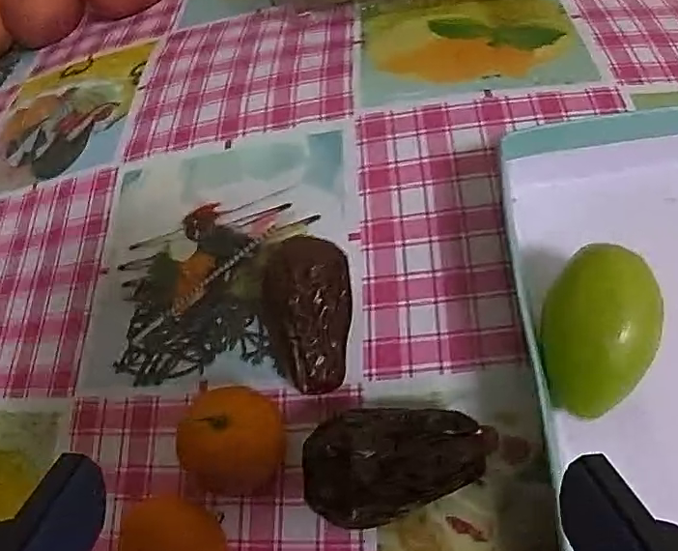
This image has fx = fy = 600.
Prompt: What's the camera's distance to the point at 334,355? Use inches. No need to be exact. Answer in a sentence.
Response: In this image, the depth of the point at 334,355 is roughly 8 in.

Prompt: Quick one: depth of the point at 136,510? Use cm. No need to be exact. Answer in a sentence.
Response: The range from the camera to the point at 136,510 is 17 cm.

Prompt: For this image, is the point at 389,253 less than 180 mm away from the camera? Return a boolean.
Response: False

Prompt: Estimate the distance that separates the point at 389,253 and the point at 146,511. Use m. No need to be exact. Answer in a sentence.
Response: The vector from the point at 389,253 to the point at 146,511 has a length of 0.13 m.

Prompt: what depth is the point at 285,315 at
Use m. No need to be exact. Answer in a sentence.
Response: The point at 285,315 lies at roughly 0.20 m from the camera.

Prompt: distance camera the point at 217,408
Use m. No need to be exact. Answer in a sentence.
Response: The distance between the lens and the point at 217,408 is 0.18 m.

